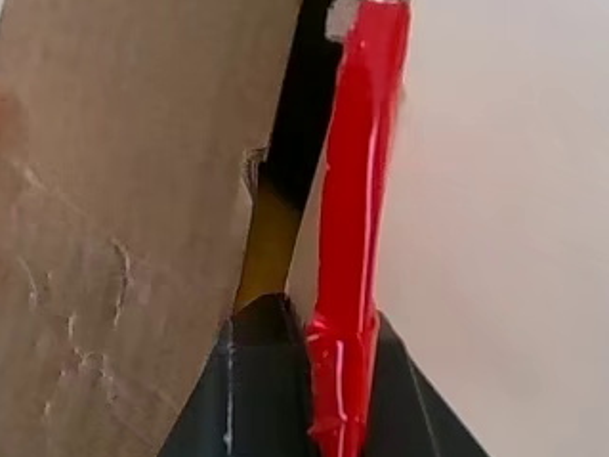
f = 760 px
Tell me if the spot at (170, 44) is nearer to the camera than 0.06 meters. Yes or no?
no

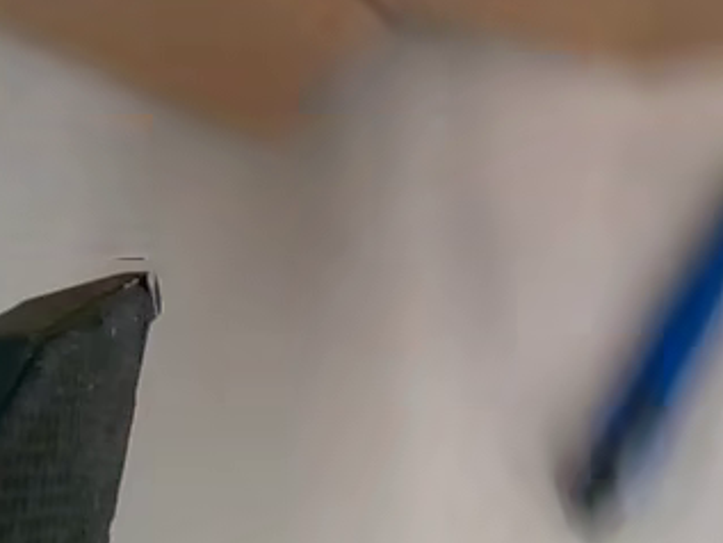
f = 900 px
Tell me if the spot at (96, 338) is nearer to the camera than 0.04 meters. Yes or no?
no

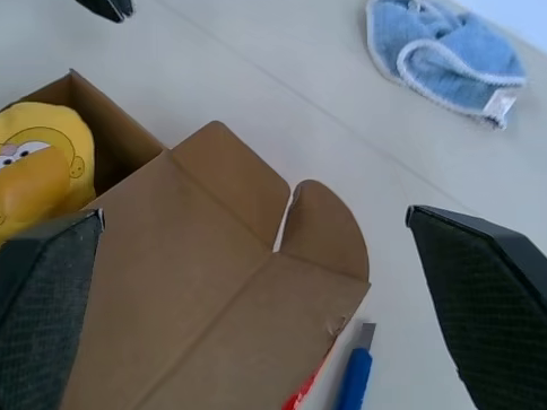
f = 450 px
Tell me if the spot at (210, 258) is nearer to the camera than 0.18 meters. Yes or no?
no

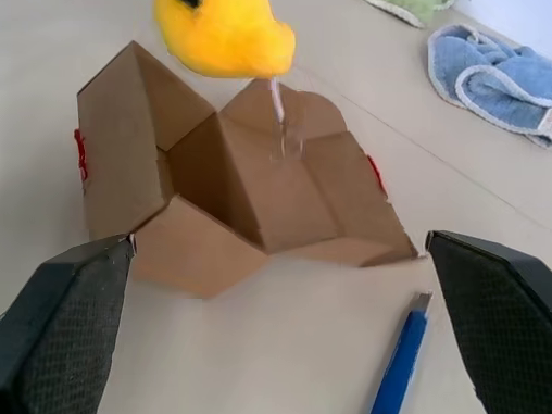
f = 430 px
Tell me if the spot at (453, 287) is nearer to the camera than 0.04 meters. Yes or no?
no

